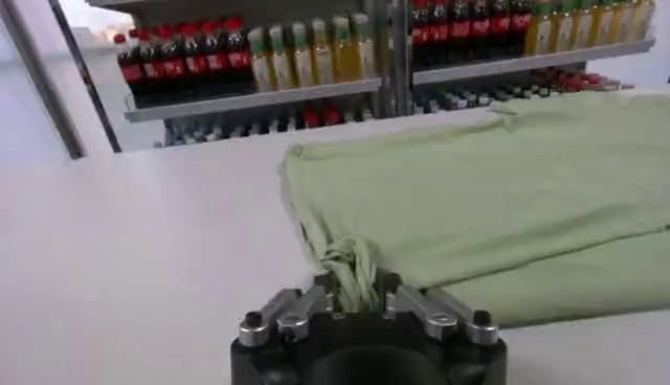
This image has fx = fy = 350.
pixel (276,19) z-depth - 1.360 metres
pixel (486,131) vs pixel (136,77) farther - Pixel (136,77)
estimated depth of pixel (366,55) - 1.182 metres
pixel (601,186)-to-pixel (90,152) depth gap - 1.566 metres
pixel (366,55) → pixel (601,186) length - 1.017 metres
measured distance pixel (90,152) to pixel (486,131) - 2.085 metres
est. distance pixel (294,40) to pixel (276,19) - 0.282 metres
